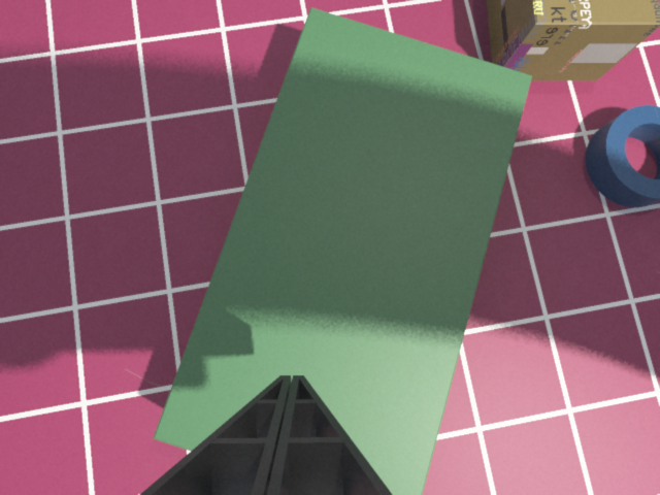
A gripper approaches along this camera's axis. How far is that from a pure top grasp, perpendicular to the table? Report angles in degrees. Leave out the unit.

10

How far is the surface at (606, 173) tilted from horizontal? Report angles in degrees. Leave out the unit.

90

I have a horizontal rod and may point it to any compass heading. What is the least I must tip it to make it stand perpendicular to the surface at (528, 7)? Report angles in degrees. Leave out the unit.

1

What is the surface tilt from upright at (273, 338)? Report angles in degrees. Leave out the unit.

90

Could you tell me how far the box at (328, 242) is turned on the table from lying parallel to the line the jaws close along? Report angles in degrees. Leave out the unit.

72

